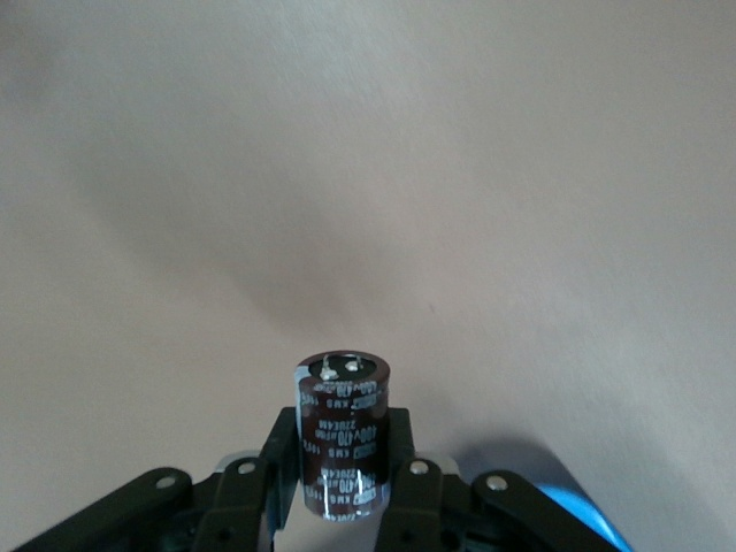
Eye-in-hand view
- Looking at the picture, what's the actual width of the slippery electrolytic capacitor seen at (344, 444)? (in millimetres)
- About 27 mm, judging by the image.
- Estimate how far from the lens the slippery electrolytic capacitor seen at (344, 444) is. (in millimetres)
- It's 129 mm away.
